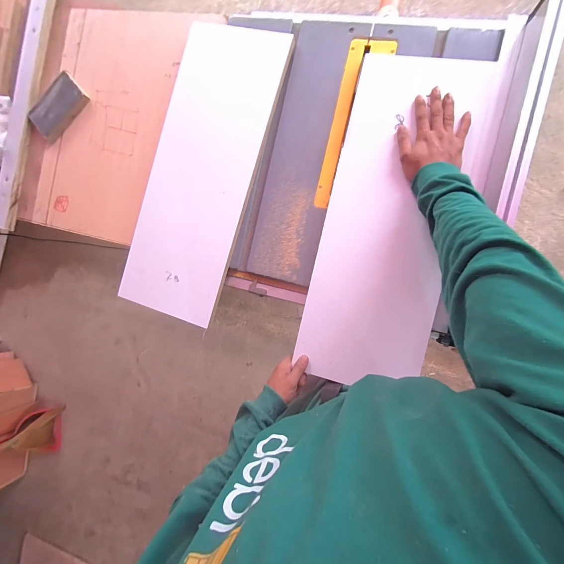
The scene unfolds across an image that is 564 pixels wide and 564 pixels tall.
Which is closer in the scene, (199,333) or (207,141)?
(207,141)

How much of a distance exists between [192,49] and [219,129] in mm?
196

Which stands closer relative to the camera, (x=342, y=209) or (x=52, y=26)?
(x=342, y=209)

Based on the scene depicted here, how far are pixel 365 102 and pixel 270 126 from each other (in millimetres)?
200

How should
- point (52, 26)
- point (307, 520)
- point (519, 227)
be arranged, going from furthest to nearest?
point (519, 227) > point (52, 26) > point (307, 520)

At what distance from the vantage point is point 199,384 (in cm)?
147.3

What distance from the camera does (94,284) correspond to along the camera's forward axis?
1.747 meters

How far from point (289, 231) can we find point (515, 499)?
52.9cm

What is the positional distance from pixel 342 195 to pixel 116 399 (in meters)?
1.631

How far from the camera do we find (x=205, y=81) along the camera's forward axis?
63.4 centimetres

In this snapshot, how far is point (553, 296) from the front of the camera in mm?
245

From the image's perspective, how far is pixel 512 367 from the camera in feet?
0.701

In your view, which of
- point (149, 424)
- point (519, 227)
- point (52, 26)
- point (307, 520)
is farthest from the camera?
point (149, 424)

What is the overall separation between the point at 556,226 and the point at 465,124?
3.913 feet

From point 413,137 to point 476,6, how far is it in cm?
150.9

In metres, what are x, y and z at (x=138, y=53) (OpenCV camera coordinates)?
(-0.352, -0.561, 0.695)

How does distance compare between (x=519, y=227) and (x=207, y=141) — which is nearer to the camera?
(x=207, y=141)

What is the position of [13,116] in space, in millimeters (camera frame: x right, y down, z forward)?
(-719, -444, 757)

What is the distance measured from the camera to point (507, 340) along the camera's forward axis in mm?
236

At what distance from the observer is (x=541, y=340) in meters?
0.214

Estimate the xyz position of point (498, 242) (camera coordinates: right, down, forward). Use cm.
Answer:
(25.3, -4.6, 33.0)

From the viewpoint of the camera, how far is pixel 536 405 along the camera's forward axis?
18.3 centimetres

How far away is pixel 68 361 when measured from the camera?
1.672 metres
